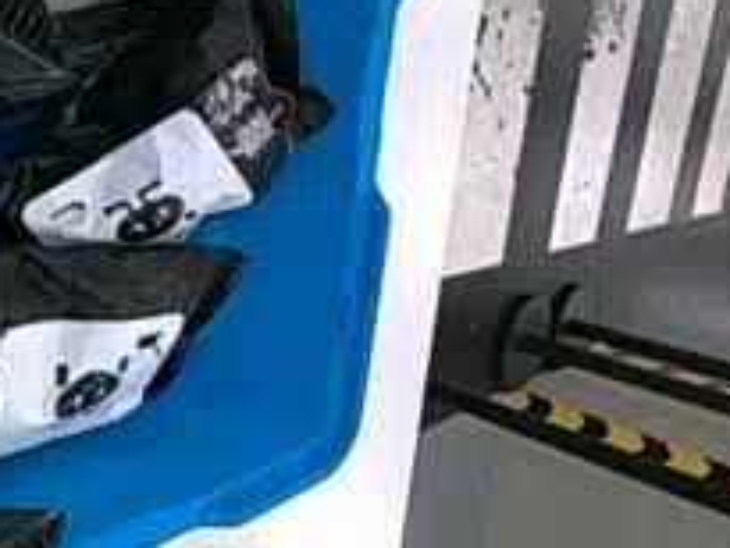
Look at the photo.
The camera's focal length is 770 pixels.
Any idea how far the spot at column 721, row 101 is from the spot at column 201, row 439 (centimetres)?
Around 401.2 cm.
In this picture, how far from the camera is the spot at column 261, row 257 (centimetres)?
Maybe 33.1 cm.
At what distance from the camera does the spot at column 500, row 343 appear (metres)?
It's about 2.453 m away.
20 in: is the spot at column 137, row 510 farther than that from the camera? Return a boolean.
False
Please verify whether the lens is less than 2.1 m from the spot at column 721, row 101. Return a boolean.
False
